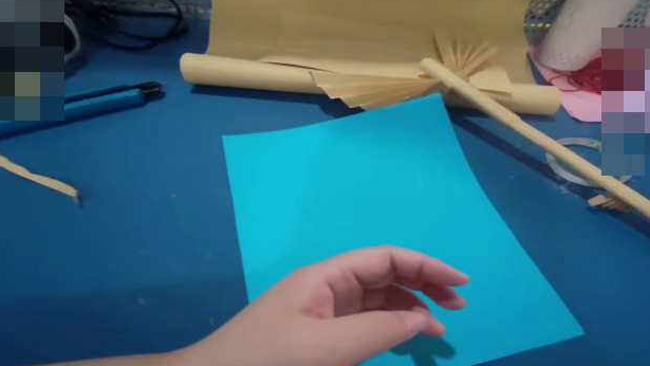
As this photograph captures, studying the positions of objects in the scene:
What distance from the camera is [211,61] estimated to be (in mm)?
390

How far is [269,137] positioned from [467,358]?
0.284 meters

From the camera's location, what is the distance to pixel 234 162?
12.36 inches

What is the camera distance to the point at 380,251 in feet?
0.498

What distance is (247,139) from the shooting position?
13.17 inches

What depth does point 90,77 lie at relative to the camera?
420 millimetres

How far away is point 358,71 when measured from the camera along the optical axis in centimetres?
38.2

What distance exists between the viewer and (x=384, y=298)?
0.172 metres

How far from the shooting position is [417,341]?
0.182 m

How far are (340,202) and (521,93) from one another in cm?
26.7

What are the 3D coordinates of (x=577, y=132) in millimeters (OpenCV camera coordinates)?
(283, -75, 354)

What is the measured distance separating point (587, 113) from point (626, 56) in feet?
0.248

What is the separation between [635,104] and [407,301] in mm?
381

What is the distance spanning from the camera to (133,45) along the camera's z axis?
18.57 inches

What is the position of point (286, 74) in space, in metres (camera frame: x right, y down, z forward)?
(-0.034, -0.138, 0.378)

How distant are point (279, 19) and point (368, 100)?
0.192 metres

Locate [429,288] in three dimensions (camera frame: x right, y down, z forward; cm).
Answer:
(5.5, 7.4, 16.0)

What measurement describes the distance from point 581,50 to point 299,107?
0.372m
